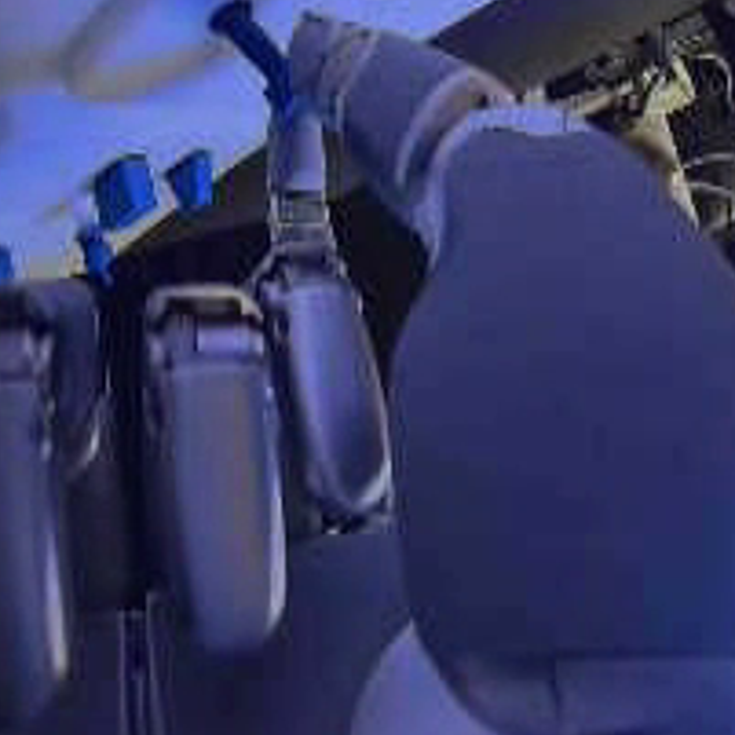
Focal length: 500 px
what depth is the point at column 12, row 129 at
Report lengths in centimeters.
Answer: Around 10.8 cm
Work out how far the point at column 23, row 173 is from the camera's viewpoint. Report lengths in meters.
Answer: Around 0.135 m
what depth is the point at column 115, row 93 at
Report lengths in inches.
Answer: Around 4.6 in
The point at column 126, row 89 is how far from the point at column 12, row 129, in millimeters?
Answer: Around 34 mm
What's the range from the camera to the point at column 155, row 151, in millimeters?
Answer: Around 168 mm
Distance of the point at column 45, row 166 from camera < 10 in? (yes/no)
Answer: Yes
